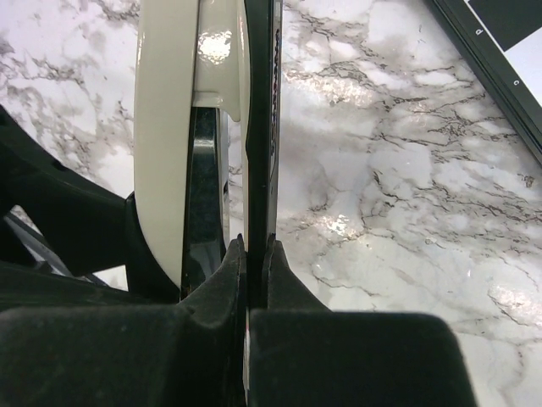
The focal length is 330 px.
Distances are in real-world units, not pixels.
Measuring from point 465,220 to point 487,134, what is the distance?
0.06m

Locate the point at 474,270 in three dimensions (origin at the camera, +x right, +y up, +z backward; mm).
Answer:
(137, -44, -223)

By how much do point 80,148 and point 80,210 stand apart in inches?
10.46

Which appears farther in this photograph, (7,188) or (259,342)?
(7,188)

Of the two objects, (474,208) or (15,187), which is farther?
(474,208)

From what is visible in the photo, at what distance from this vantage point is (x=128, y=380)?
0.03 m

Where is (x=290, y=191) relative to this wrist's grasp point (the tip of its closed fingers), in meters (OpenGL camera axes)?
(0.020, 0.031, -0.128)

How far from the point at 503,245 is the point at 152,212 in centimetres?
21.5

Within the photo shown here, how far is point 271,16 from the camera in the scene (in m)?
0.09

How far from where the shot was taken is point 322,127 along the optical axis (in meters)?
0.26

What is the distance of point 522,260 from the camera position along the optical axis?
0.21m

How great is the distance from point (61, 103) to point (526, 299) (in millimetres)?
495

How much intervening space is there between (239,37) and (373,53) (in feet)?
0.56

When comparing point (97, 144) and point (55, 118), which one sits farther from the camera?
point (55, 118)

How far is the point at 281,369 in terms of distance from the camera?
1.20 inches

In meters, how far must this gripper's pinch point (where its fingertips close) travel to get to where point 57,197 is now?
0.11

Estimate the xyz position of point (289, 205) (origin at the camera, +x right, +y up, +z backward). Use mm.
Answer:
(13, 0, -279)

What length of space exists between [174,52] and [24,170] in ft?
0.38

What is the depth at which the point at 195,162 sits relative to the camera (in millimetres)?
116

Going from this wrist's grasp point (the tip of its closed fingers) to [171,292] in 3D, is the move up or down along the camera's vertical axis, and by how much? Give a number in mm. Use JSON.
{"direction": "down", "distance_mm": 18}

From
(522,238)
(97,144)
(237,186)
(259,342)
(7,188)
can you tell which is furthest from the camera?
(97,144)

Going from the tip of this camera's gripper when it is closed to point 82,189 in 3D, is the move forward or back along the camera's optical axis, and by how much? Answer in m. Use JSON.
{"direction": "forward", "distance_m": 0.022}

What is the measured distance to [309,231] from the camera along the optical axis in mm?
275

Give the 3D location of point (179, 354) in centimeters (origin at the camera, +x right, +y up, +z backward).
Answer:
(-1.1, -1.7, -3.8)

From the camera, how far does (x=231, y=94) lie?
0.324 feet

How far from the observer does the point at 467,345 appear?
9.15 inches

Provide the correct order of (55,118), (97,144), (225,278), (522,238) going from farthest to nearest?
(55,118)
(97,144)
(522,238)
(225,278)
